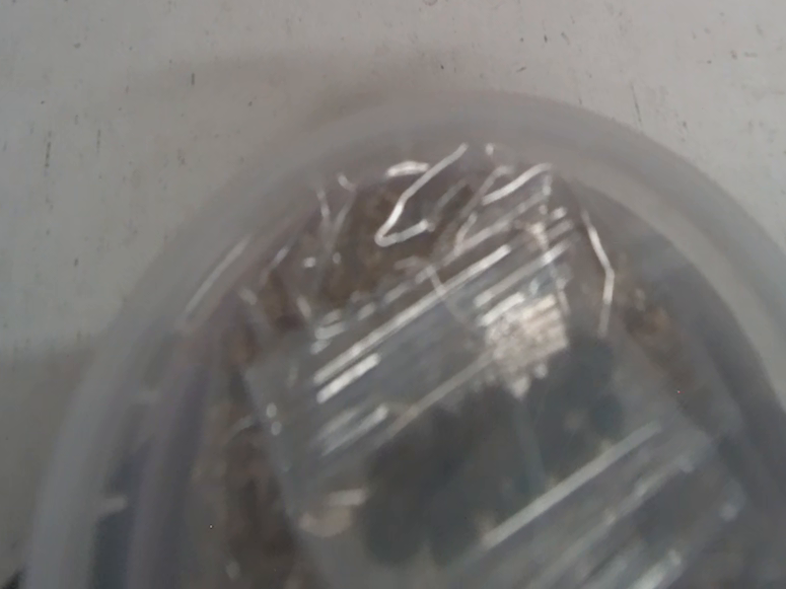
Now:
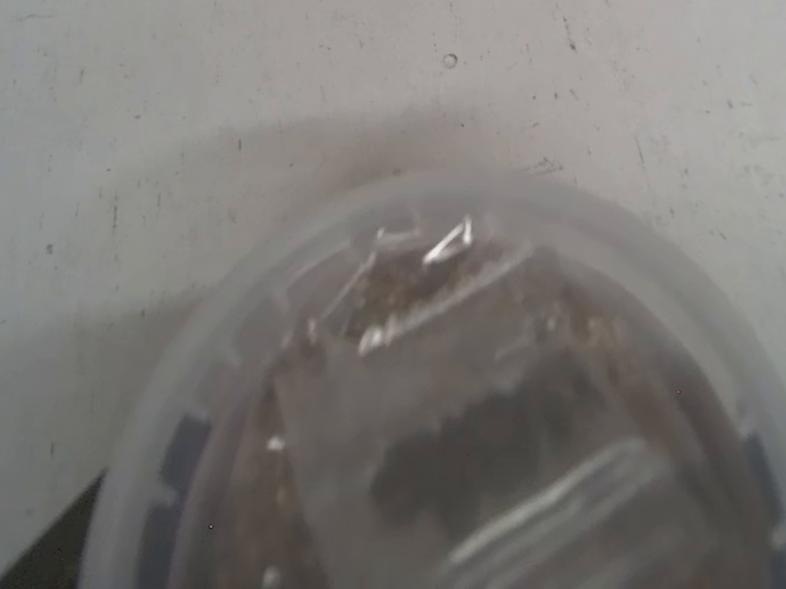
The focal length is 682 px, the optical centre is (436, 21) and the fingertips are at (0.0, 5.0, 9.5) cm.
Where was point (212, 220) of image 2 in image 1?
[159, 161]
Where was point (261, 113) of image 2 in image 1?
[217, 45]
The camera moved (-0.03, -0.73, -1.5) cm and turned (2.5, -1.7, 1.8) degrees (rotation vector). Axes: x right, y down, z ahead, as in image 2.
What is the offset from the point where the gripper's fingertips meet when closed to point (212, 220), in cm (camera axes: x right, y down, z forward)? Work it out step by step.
In image 1: (159, 161)
Lens distortion: small
Without the rotation = (159, 161) rotated by (-2.5, 1.7, -1.8) degrees = (185, 199)
Parallax in x = 185 − 212 = -27 px
Pixels from centre = 185 − 436 = -251 px
Depth = (focal length × move right − pixels from centre × move ahead) / parallax = (682 × (-0.03) − (-251) × (-1.5)) / (-27) = (-20.46 − 376.5) / (-27) = -396.96 / (-27) = 14.7 cm
Right of the camera ≈ -4.9 cm
Down from the camera ≈ 4.0 cm
Offset = (right, down, depth) − fingertips = (-4.9, 4.0, 14.7) − (0.0, 5.0, 9.5) = (-4.9, -1.0, 5.2) cm
Between the fingers? no
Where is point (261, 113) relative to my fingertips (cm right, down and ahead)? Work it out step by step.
In image 1: (217, 45)
Lens distortion: small, but non-square pixels can throw off triangulation
Estimated depth ≈ 15.4 cm
Right of the camera = (x − centre x) × depth / focal length = (261 − 436) × 15.4 / 682 = -4.0 cm
Down from the camera = (y − centre y) × depth / focal length = (113 − 21) × 15.4 / 682 = 2.1 cm
Offset = (right, down, depth) − fingertips = (-4.0, 2.1, 15.4) − (0.0, 5.0, 9.5) = (-4.0, -2.9, 5.9) cm
Between the fingers? no
